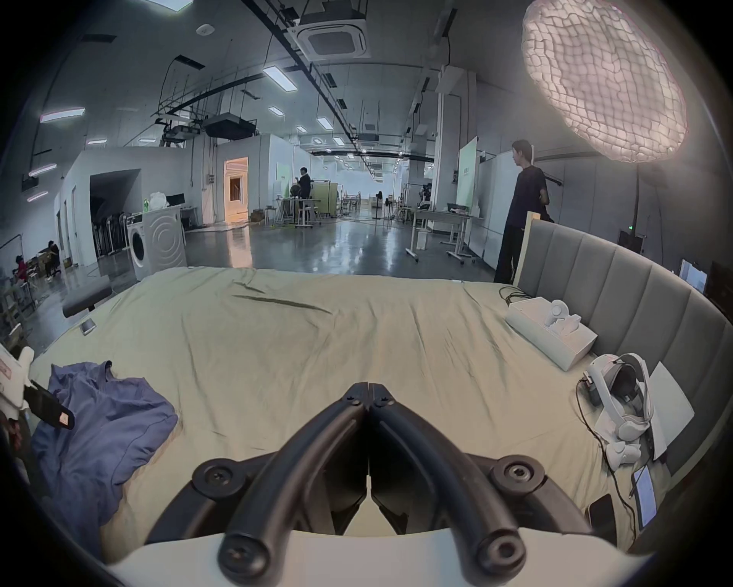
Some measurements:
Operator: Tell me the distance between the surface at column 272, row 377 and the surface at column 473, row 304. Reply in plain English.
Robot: 0.687 meters or so.
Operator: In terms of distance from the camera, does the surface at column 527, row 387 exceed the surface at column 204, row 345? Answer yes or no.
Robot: No.
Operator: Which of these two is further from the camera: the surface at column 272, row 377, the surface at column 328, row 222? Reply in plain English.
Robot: Looks like the surface at column 328, row 222.
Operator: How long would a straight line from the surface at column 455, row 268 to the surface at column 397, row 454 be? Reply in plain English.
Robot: Around 3.110 meters.
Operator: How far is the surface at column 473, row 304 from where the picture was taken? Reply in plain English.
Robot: The depth is 0.734 meters.
